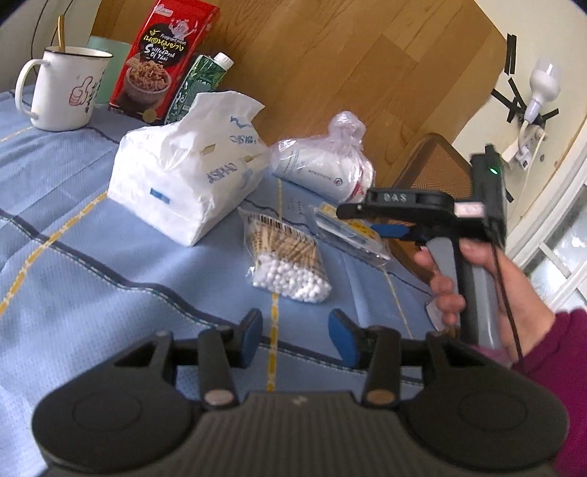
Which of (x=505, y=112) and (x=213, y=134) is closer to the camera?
(x=213, y=134)

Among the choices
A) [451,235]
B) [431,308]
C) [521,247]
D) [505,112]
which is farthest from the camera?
[521,247]

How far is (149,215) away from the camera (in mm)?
168

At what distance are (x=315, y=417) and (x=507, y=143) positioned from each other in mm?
736

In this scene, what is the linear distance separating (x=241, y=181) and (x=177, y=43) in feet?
0.771

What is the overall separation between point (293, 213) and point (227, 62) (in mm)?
230

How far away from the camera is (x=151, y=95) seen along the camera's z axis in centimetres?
27.9

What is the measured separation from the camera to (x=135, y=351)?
7.5cm

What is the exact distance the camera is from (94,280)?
115 millimetres

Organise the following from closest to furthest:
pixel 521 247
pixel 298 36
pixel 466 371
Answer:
pixel 466 371 → pixel 298 36 → pixel 521 247

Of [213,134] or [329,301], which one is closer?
[213,134]

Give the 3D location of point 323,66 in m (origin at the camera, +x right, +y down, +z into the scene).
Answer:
(0.041, -0.317, 0.390)

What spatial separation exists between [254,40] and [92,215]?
39.3cm

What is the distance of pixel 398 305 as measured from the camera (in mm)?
289

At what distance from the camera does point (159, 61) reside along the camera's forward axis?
0.252m

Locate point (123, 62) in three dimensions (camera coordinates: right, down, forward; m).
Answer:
(-0.247, -0.262, 0.249)

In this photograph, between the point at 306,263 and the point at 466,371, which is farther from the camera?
the point at 306,263

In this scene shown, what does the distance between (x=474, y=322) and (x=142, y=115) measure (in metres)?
0.456

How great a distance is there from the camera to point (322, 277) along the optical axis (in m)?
0.203

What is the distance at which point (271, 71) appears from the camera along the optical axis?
389 millimetres

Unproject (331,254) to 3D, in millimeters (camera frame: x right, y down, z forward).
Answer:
(34, 5, 293)

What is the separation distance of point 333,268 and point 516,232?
74.4 cm

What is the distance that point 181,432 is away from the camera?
4.5 centimetres
